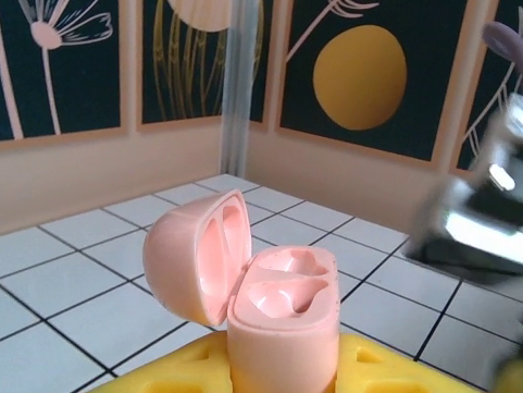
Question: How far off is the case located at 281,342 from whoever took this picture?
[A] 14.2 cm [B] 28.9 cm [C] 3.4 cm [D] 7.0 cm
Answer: [D]

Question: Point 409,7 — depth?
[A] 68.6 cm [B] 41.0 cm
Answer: [A]

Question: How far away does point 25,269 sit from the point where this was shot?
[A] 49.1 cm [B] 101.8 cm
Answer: [A]

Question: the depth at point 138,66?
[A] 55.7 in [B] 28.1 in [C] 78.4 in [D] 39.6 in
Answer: [B]

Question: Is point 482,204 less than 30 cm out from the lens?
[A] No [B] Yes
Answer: [B]

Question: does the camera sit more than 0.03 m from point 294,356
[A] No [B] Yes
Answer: [B]

